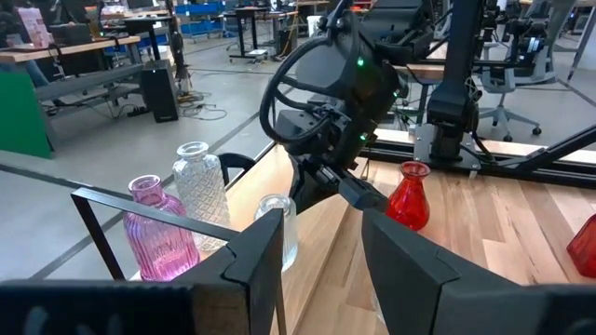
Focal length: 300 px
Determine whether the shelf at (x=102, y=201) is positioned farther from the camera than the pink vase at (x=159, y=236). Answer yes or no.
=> no
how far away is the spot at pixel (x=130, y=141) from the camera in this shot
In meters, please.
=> 2.92
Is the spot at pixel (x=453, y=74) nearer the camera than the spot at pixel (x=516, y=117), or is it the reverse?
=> spot at pixel (x=453, y=74)
